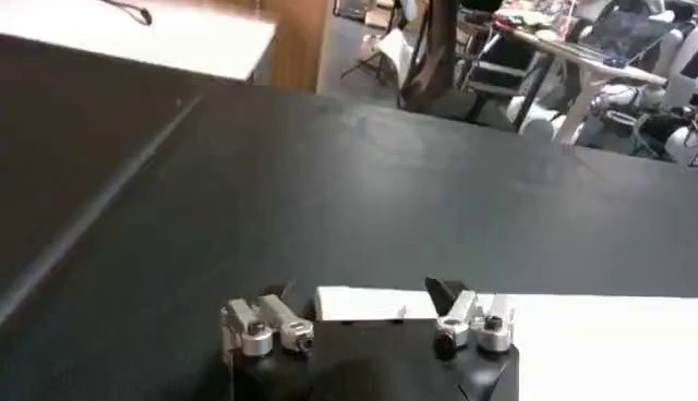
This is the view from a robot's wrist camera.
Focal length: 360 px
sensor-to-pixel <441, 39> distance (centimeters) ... 147.8
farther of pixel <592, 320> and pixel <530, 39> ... pixel <530, 39>
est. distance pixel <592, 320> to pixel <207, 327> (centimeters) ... 26.7
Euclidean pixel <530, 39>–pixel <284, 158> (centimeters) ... 192.3
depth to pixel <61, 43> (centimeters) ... 53.3
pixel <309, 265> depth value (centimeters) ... 26.9
